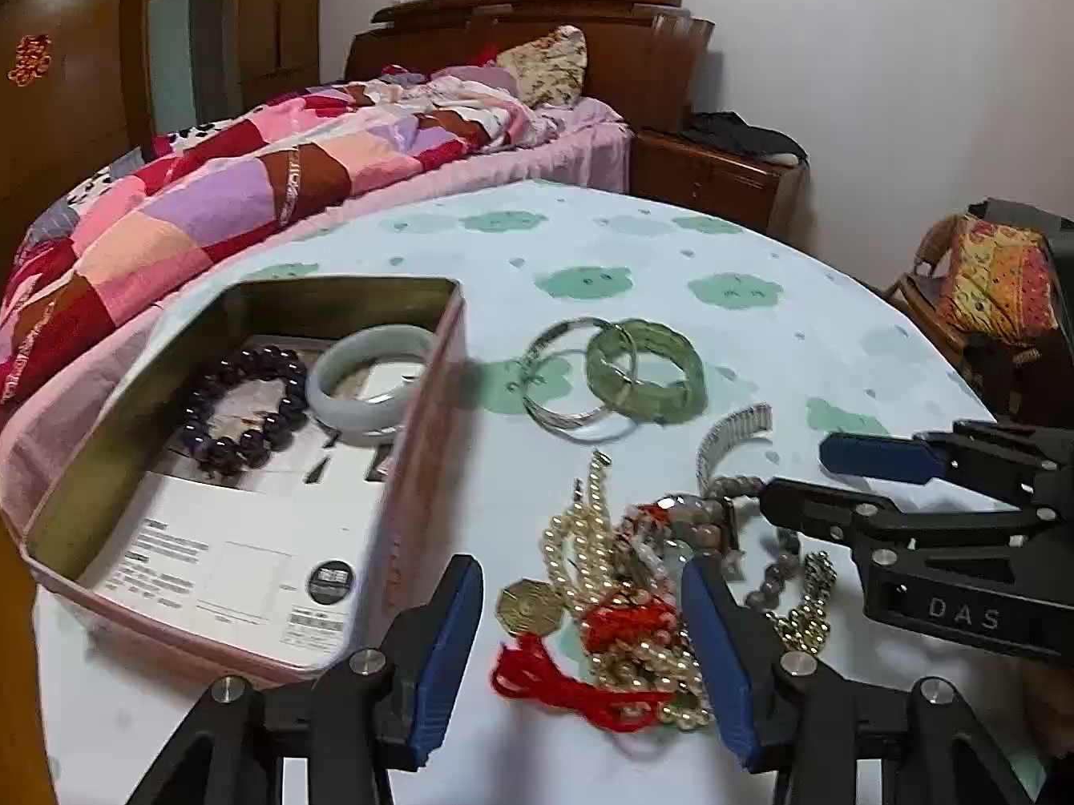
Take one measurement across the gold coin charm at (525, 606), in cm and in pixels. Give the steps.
Physical size ≈ 2.2 cm
Endpoints: (497, 606), (563, 608)
Apparent size = sqrt((563 - 497)^2 + (608 - 606)^2) = 66 px
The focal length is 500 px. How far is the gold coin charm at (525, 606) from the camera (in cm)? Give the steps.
Distance from the camera = focal length * physical size / apparent size = 500 * 2.2 / 66 = 16.7 cm
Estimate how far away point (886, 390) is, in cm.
26.2
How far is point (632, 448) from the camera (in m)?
0.219
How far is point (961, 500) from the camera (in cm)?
20.0
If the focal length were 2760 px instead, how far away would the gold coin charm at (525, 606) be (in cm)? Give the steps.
Distance from the camera = focal length * physical size / apparent size = 2760 * 2.2 / 66 = 92.0 cm
